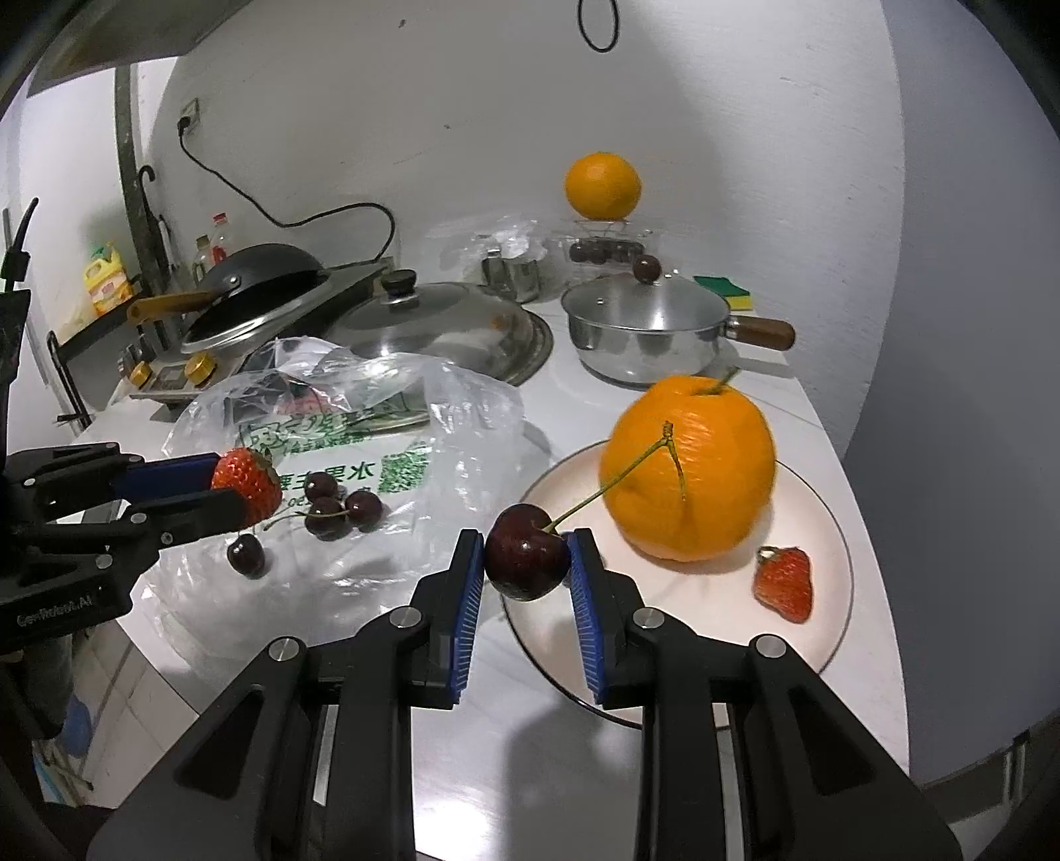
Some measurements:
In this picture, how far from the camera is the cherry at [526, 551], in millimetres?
about 109 mm

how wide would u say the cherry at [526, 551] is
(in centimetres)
about 2.3 cm

